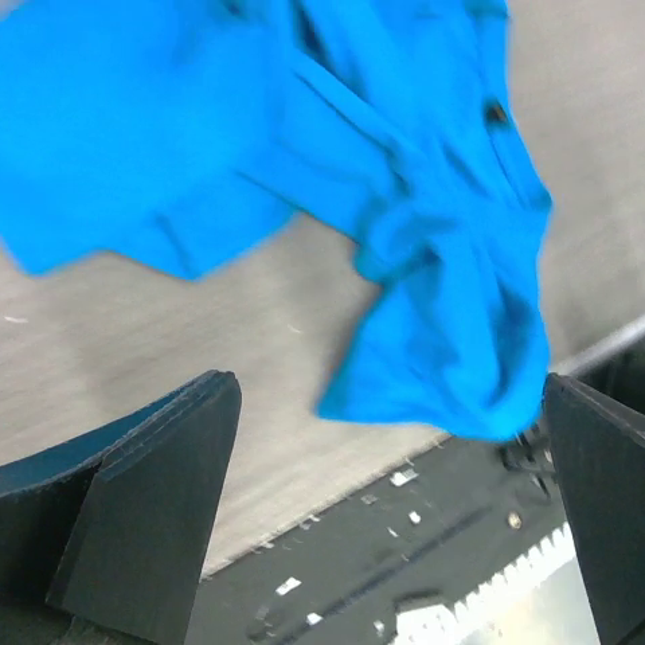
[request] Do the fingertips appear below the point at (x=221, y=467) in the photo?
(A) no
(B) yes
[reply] (A)
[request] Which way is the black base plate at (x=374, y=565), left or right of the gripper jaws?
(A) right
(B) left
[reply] (B)
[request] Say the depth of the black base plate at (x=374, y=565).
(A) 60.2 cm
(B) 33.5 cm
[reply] (B)
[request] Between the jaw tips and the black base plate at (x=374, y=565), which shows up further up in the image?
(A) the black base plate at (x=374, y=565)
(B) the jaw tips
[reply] (B)
